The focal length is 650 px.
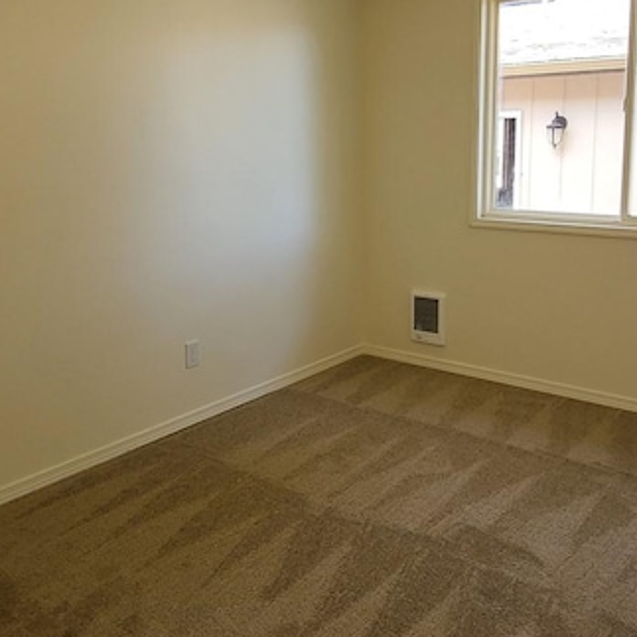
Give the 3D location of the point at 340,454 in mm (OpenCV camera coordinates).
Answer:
(105, 592, 3006)

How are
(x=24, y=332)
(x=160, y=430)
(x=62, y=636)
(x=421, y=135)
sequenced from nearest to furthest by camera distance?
(x=62, y=636), (x=24, y=332), (x=160, y=430), (x=421, y=135)

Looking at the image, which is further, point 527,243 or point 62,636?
point 527,243

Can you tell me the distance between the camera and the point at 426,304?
4.08 m

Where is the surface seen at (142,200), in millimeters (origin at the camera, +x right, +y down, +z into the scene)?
(-787, -547, 2903)

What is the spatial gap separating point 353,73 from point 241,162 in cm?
116

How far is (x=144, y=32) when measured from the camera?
9.02 feet

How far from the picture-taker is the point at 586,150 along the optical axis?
338 cm

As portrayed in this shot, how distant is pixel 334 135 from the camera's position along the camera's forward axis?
3883mm

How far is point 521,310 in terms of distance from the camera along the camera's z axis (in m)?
3.69

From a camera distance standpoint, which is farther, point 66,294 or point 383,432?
point 383,432

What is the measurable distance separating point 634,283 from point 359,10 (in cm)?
233

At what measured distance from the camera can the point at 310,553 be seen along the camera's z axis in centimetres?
231

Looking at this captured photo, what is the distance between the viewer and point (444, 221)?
3880 mm

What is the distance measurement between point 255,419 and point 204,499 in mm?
785

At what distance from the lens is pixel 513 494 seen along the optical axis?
8.71 ft

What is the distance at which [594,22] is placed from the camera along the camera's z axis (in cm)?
320

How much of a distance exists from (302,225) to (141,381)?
1316 mm

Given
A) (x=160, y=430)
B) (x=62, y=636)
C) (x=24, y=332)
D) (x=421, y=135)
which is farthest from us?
(x=421, y=135)

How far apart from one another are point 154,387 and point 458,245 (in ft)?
6.31

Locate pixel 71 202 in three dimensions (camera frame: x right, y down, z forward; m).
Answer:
(-1.01, -0.49, 2.65)

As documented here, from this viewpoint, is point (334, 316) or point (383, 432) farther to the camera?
point (334, 316)

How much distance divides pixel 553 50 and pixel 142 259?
246cm
